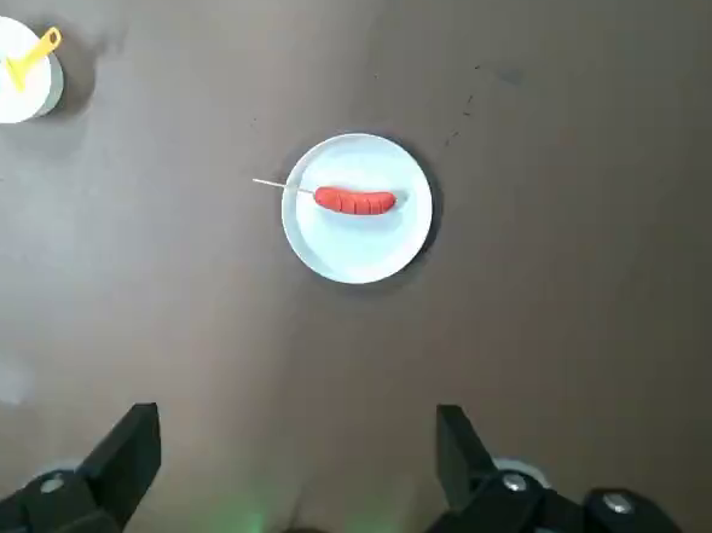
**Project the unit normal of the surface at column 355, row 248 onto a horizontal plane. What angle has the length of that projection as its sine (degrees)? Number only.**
1

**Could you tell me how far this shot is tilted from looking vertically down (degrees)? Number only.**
12

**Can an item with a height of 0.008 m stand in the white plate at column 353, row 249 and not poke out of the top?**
yes

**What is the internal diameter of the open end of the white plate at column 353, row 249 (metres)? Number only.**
0.172

